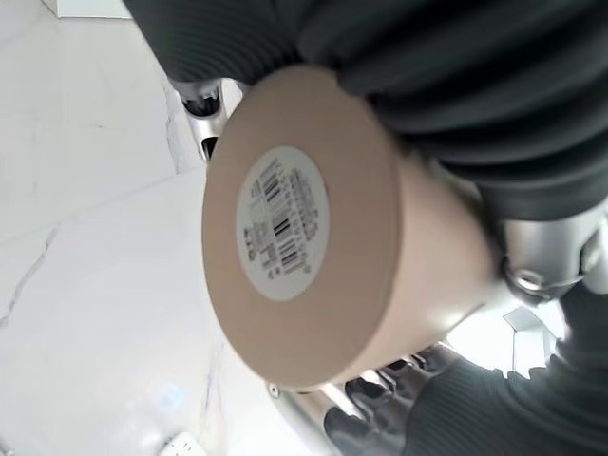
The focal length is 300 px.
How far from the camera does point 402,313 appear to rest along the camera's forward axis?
62mm

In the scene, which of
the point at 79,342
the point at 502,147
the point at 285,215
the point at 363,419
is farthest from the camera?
the point at 79,342

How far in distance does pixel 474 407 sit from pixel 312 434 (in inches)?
2.82

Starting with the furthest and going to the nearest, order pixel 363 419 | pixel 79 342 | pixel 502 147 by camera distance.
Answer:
pixel 79 342
pixel 363 419
pixel 502 147

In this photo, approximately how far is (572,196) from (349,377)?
6.1 centimetres

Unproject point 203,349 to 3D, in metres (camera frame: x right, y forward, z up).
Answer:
(-0.224, 0.622, -0.217)

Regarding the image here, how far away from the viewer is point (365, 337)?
2.43 inches

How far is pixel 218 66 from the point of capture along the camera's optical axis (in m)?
0.076

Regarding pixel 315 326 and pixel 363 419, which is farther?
pixel 363 419

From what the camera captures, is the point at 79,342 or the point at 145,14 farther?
the point at 79,342

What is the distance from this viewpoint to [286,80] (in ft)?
0.236

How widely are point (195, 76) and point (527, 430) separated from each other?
0.130 meters

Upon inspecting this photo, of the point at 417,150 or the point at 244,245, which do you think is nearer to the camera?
the point at 417,150

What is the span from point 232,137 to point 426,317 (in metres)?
0.073

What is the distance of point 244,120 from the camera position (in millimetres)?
84

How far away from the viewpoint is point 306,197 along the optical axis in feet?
0.241

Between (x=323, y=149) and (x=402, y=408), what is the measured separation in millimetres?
95

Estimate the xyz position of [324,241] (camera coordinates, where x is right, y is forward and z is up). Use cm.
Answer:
(0.3, 6.9, 0.1)

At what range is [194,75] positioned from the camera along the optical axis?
80mm

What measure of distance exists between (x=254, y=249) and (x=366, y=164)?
41 millimetres

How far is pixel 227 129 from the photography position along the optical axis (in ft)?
0.294

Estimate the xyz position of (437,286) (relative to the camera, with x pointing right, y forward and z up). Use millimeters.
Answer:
(29, 68, -9)

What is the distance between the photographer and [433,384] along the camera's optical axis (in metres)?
0.099
